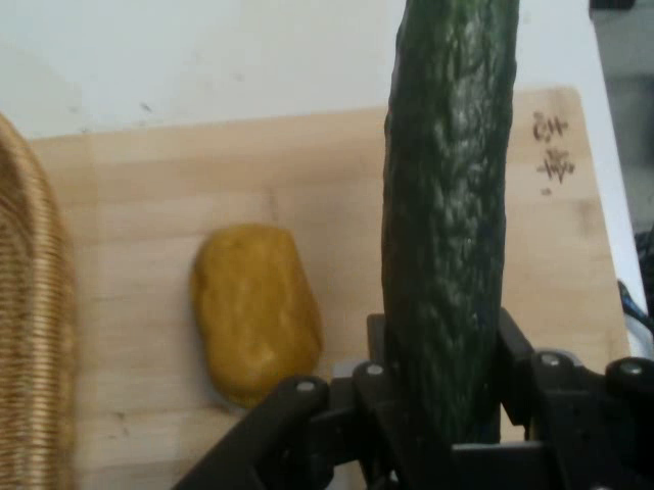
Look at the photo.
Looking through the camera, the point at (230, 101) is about 38.4 centimeters away.
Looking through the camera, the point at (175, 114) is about 38.0 centimeters away.
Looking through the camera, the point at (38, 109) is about 39.1 centimeters away.
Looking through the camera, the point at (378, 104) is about 38.1 centimeters away.
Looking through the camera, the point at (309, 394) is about 13.2 centimeters away.
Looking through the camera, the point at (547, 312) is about 33.4 centimeters away.
